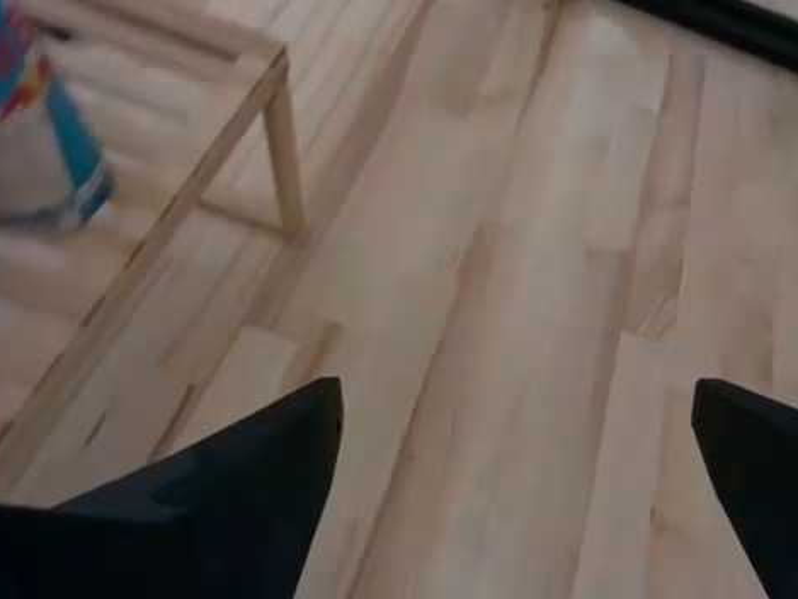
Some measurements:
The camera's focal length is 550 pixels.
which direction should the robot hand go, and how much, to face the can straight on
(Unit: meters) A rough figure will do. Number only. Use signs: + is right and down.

(-0.16, -0.04)

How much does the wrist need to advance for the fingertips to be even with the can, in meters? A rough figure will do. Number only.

0.09

